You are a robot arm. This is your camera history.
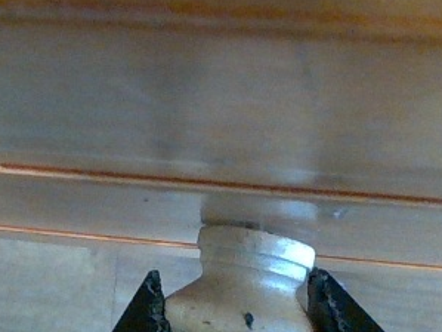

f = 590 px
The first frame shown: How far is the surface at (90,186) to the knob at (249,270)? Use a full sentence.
A string stretched from the surface at (90,186) to the knob at (249,270) would measure 2.6 centimetres.

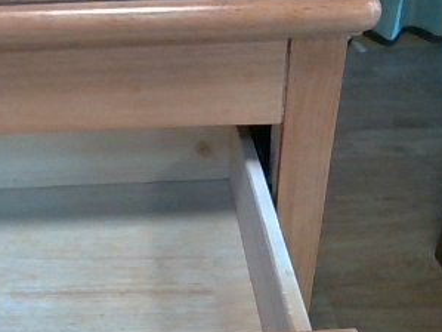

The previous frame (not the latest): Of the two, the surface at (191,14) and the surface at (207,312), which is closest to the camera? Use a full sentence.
Measured from the camera, the closer of the surface at (191,14) and the surface at (207,312) is the surface at (191,14).

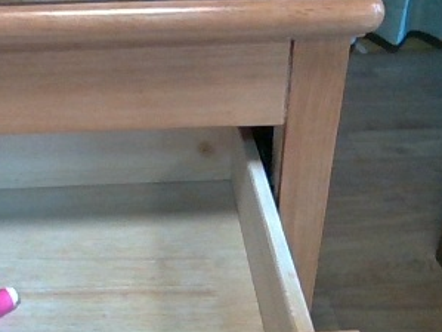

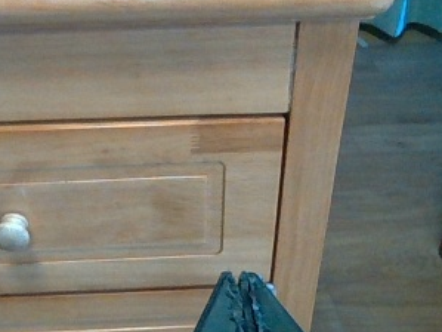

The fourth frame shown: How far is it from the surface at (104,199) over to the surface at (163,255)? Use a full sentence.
The surface at (104,199) and the surface at (163,255) sit about 6.7 centimetres from each other.

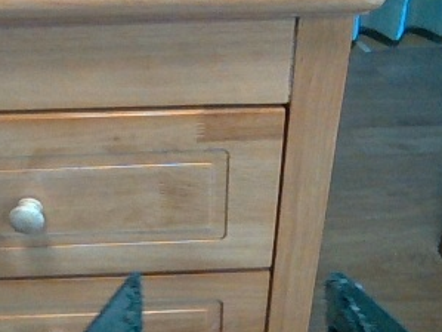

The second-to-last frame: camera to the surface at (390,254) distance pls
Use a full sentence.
In camera coordinates, the surface at (390,254) has a depth of 89.2 centimetres.

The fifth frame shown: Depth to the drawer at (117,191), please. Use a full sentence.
From the lens, the drawer at (117,191) is about 42.8 centimetres away.

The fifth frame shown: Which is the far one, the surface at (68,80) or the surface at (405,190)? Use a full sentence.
Out of the surface at (68,80) and the surface at (405,190), the one further from the camera is the surface at (405,190).

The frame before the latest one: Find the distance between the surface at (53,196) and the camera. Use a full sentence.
The distance from the camera to the surface at (53,196) is 39.4 centimetres.

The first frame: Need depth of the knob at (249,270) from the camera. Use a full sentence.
Seen from the camera, the knob at (249,270) lies at a depth of 8.6 centimetres.

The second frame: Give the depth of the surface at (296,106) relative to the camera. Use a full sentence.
The depth of the surface at (296,106) is 39.4 centimetres.

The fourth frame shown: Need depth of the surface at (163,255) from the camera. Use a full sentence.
Relative to the camera, the surface at (163,255) sits at a depth of 43.5 centimetres.

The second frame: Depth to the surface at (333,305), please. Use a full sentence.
The z-distance from the camera to the surface at (333,305) is 82.5 centimetres.

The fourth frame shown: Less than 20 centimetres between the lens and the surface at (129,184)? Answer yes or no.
No

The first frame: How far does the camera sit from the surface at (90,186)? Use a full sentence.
From where the picture was taken, the surface at (90,186) is about 8.6 centimetres away.

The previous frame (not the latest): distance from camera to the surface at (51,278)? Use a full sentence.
The surface at (51,278) has a depth from the camera of 43.5 centimetres.

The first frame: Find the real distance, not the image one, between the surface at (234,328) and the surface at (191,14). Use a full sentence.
In the real scene, the surface at (234,328) and the surface at (191,14) are separated by 5.0 centimetres, point to point.

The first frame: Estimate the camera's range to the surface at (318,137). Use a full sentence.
The depth of the surface at (318,137) is 6.5 centimetres.

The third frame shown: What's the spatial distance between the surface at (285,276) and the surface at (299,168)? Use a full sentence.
Going straight from the surface at (285,276) to the surface at (299,168) covers 10.8 centimetres.

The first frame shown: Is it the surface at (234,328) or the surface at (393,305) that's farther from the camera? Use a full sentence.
Of the two, the surface at (234,328) and the surface at (393,305), the farther is the surface at (393,305).

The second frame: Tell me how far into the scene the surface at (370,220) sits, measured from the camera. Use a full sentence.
In camera coordinates, the surface at (370,220) has a depth of 99.0 centimetres.

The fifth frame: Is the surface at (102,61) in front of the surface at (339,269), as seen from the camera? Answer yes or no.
Yes

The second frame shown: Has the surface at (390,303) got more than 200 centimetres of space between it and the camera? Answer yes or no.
No

